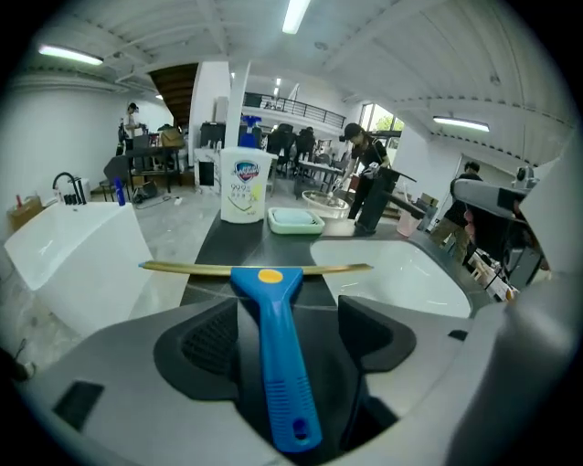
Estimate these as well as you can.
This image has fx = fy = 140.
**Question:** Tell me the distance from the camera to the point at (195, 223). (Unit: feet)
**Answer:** 5.4 ft.

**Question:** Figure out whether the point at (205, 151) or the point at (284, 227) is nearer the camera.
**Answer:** The point at (284, 227).

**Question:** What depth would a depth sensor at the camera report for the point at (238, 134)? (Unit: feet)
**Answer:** 8.3 ft.

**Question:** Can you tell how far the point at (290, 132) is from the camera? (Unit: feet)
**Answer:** 8.8 ft.

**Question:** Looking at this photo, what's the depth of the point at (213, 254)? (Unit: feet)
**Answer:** 0.7 ft.

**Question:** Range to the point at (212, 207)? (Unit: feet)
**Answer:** 6.8 ft.

